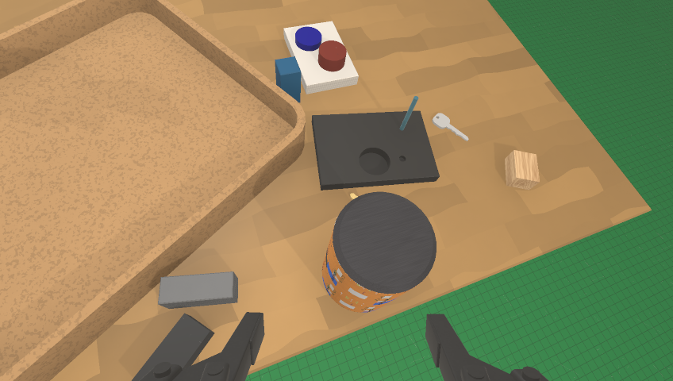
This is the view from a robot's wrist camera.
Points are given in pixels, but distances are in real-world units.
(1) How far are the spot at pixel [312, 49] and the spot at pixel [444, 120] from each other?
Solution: 18.6 cm.
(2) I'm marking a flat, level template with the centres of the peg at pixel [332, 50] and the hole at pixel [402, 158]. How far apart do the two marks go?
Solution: 15.6 cm.
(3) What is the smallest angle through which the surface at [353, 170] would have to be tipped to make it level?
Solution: 0 degrees.
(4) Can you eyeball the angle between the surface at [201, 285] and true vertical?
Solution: 90 degrees.
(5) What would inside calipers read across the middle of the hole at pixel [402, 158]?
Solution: 0.8 cm.
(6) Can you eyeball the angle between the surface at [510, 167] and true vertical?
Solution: 0 degrees.
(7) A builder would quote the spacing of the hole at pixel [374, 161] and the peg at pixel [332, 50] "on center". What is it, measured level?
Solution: 14.7 cm.
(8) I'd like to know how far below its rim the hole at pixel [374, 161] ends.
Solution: 1.1 cm.
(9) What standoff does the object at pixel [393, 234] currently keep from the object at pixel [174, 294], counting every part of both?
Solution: 7.8 cm.
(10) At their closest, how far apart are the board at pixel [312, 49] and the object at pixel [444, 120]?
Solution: 10.5 cm.
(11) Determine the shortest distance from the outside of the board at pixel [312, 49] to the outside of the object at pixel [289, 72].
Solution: 1.1 cm.
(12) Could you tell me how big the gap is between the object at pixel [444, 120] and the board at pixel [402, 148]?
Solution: 1.8 cm.
